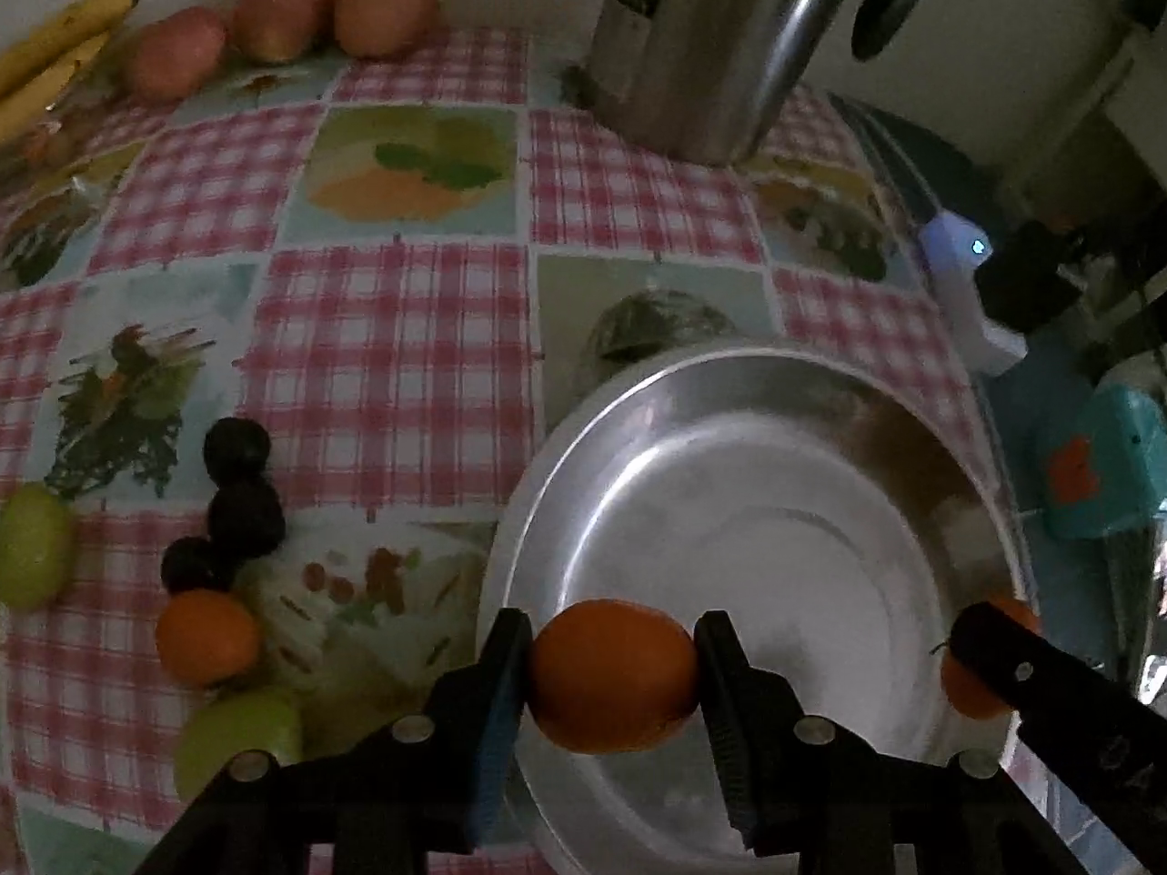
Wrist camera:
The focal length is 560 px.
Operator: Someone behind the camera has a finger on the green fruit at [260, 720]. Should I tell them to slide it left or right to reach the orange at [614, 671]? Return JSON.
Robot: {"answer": "right"}
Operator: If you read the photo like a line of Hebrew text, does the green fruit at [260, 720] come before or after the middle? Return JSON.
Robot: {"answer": "after"}
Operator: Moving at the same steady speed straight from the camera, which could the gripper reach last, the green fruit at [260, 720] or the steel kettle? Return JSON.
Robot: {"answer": "the steel kettle"}
